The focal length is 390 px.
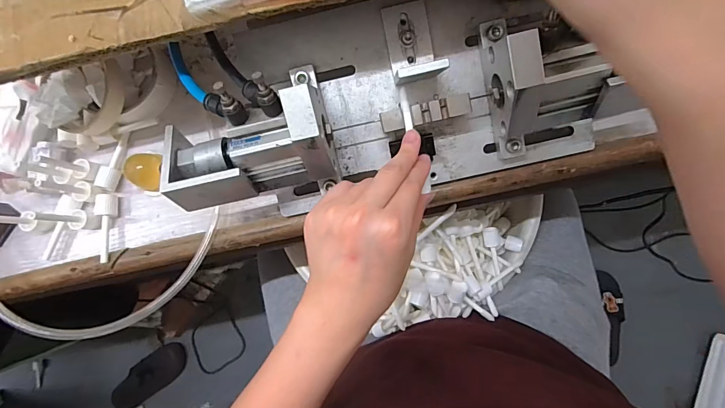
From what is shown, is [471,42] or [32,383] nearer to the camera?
[471,42]

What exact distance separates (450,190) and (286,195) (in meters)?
0.15

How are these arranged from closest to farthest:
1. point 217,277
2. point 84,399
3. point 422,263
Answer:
1. point 422,263
2. point 217,277
3. point 84,399

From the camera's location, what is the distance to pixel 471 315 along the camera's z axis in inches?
18.96

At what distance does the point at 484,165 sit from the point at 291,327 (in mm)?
207

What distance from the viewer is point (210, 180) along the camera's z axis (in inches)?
11.12

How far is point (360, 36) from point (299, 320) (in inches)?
8.93

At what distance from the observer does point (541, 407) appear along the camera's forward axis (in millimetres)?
246

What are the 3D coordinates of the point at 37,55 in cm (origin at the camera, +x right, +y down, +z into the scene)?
(-21.7, -9.9, 25.9)

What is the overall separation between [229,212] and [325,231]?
0.539 feet

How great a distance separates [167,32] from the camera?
0.813 feet

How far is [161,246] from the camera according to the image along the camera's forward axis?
1.209 ft

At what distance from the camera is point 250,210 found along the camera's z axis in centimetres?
37.1

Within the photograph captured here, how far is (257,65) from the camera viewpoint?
1.056 feet

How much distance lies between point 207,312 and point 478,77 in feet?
3.41

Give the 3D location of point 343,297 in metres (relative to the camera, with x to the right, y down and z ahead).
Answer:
(-0.012, 0.059, 0.248)

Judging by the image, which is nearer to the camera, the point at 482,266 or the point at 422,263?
the point at 422,263

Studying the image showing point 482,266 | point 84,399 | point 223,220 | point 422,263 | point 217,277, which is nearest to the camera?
point 223,220

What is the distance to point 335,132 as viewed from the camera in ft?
1.08

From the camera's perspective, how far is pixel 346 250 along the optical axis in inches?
9.34

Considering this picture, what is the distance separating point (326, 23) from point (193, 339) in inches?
41.23

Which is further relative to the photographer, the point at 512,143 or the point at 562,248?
the point at 562,248

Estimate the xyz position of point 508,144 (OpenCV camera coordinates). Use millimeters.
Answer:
(121, -49, 314)
